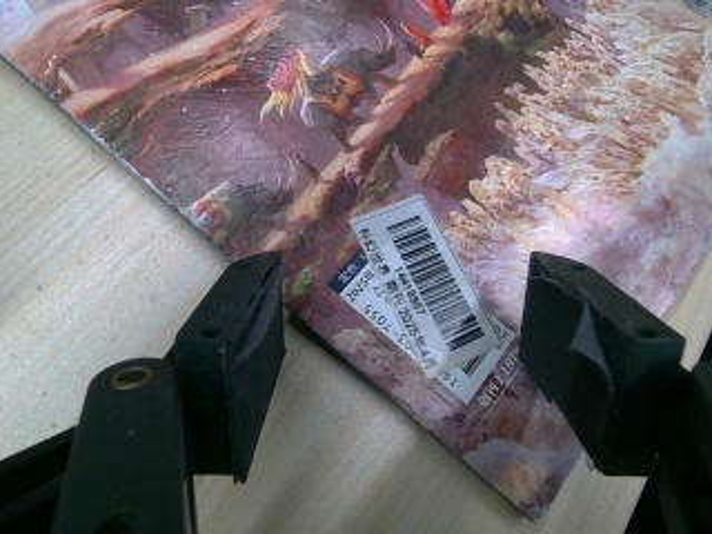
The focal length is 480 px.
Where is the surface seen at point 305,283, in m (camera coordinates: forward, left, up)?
(0.113, 0.012, -0.004)

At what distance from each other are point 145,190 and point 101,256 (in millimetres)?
19

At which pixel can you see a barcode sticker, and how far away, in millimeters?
[421, 292], 115 millimeters

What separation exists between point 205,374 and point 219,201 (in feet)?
0.207

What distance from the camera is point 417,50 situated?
0.140 m

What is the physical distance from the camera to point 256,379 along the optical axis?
77 mm

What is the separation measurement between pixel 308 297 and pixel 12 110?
0.090 m

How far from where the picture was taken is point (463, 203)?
12.5 centimetres

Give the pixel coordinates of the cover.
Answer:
[394, 134]

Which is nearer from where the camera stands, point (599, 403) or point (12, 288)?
point (599, 403)

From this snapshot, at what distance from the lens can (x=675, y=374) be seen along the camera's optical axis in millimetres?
65

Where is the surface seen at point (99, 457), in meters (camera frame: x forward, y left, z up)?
(0.051, 0.027, -0.020)

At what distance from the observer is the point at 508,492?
0.332 ft

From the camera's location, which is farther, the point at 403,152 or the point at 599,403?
the point at 403,152

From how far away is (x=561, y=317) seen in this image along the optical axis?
8.1cm

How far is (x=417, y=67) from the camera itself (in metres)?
0.138

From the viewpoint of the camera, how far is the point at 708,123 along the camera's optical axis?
0.141 meters

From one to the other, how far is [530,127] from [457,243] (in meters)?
0.043

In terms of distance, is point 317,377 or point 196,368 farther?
point 317,377
